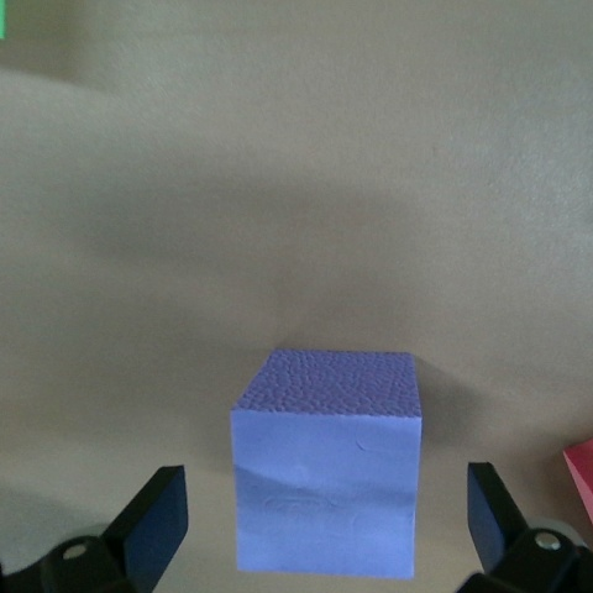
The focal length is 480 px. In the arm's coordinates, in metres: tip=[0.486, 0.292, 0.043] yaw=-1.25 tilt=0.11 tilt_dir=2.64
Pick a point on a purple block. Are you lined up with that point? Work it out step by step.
Purple block: pixel (326, 476)
Going straight down, the gripper lands at: (327, 472)
Offset right in the picture ≈ 0.002 m
Offset up in the picture ≈ 0.010 m
Picture right, in the arm's axes = (cos(yaw), sin(yaw)) = (cos(-1.25), sin(-1.25)) = (0.315, -0.949)
Picture up, in the arm's axes = (-sin(yaw), cos(yaw)) = (0.949, 0.315)
Move = offset right × picture right + offset up × picture up = 0.002 × (0.315, -0.949) + 0.010 × (0.949, 0.315) = (0.010, 0.001) m
New position = tip + move = (0.486, 0.292) + (0.010, 0.001) = (0.496, 0.293) m
Length of the move = √(0.010² + 0.001²) = 0.010 m
Lined up (within 0.02 m)? 0.010 < 0.02, so yes
